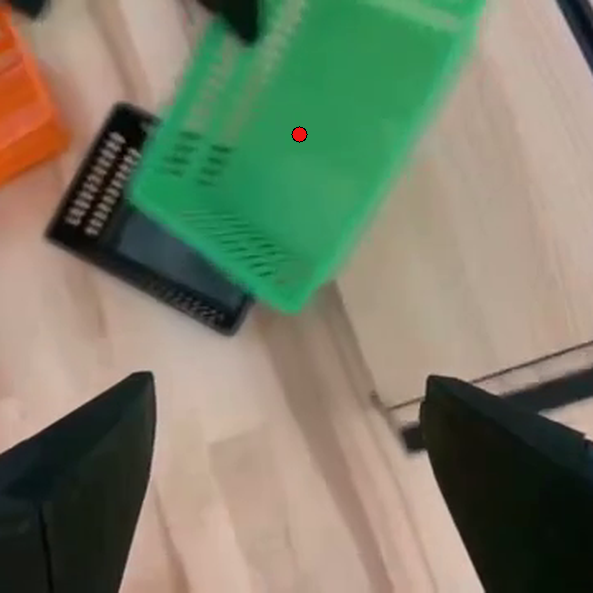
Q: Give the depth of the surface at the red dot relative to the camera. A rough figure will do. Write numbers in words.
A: Twenty-eight centimetres.
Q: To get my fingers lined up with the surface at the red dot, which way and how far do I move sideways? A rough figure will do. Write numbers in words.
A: Right by two centimetres.
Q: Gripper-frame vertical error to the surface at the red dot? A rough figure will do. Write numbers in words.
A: Up by four centimetres.
